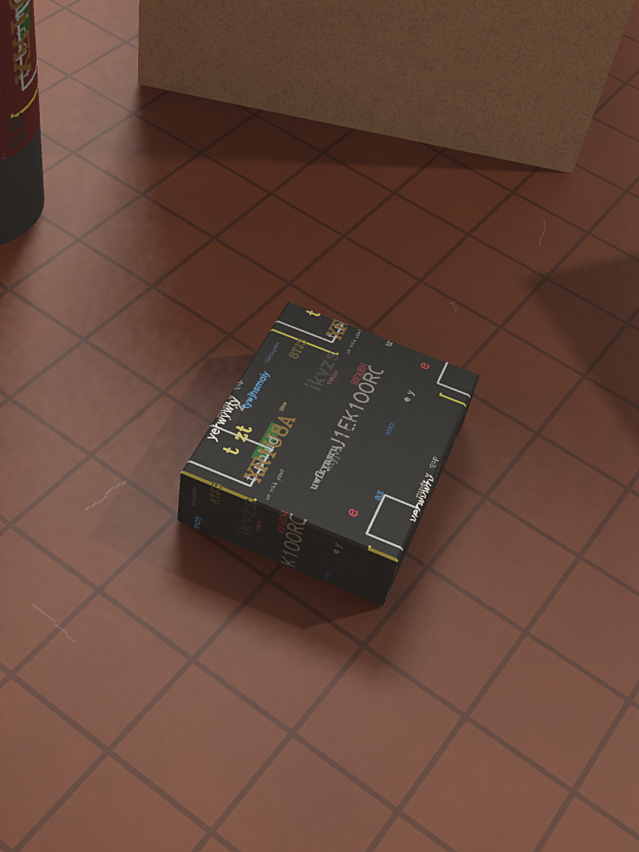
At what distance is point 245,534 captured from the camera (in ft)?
1.297

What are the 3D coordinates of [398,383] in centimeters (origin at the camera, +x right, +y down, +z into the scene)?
(2.7, -1.4, 42.0)

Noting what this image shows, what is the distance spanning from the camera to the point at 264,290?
18.87 inches

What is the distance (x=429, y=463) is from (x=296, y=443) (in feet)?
0.144

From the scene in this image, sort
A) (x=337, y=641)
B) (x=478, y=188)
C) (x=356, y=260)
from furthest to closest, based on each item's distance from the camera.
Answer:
1. (x=478, y=188)
2. (x=356, y=260)
3. (x=337, y=641)

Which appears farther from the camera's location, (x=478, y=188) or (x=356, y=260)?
(x=478, y=188)

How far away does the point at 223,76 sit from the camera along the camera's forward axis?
54.2 centimetres

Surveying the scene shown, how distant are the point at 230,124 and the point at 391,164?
7.3 centimetres

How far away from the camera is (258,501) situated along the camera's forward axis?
381 mm

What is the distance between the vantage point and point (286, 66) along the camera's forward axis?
533mm

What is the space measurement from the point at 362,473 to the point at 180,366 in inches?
3.65

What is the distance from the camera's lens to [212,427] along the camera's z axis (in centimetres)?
39.7

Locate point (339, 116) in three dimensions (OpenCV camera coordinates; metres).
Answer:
(0.009, -0.139, 0.548)

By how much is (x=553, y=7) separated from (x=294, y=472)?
9.20 inches

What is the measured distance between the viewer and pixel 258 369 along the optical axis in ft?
1.364

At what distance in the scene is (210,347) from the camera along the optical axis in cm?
45.7

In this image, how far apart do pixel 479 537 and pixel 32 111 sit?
224mm

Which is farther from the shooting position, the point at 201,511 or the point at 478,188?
the point at 478,188

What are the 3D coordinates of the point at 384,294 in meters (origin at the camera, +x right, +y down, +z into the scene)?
(0.026, -0.052, 0.486)

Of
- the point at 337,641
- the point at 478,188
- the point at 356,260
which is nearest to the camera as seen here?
the point at 337,641

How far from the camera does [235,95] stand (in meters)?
0.549

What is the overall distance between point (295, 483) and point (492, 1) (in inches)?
9.13
